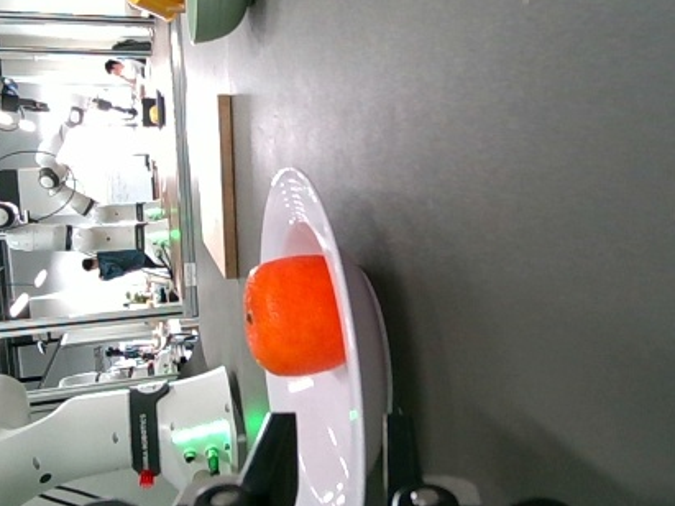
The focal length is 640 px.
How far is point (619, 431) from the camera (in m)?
0.164
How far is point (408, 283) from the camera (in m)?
0.291
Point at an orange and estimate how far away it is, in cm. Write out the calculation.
Pixel: (296, 317)
Edge pixels: (284, 258), (300, 375)
Span in the image = sqrt((300 - 284)**2 + (375 - 258)**2) = 118 px
True span ~ 6.2 cm
Depth = focal length * true span / span in the image = 640 * 6.2 / 118 = 33.6 cm
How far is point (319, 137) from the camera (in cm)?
41.6
